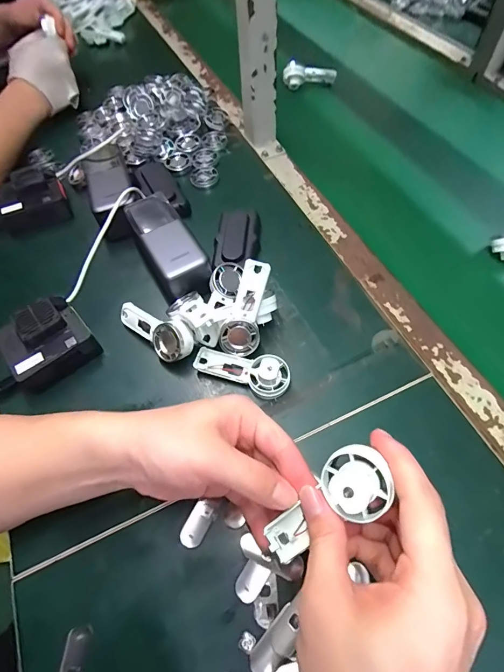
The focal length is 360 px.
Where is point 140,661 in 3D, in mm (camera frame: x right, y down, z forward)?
(-80, 232, 260)

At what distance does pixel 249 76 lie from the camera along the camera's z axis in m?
0.479

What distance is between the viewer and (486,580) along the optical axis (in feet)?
0.899

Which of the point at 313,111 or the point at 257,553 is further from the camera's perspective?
the point at 313,111

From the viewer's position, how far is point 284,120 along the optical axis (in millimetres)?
718

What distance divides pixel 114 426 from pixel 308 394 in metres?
0.179

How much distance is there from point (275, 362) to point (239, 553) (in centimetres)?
15.8

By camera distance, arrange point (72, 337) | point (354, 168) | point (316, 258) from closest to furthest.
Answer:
1. point (72, 337)
2. point (316, 258)
3. point (354, 168)

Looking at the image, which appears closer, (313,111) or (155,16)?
(313,111)

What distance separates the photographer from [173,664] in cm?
25.7

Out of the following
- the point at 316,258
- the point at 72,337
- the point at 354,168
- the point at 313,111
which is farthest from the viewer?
the point at 354,168

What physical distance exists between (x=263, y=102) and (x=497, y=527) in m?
0.560

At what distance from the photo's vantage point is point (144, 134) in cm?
52.8

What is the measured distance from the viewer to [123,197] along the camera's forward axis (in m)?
0.426

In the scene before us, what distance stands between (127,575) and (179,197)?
414 millimetres

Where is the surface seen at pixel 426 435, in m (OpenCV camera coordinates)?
(0.154, 0.089, 0.323)

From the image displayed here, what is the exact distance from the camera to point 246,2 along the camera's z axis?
421 mm

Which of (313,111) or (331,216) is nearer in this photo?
(331,216)

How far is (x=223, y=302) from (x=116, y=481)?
7.86 inches

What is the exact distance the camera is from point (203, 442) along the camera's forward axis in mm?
227

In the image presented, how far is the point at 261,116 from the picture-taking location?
52.9 cm

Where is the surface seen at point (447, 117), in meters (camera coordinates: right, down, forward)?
(0.387, -0.434, 0.722)

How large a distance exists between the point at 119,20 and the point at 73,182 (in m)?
0.599
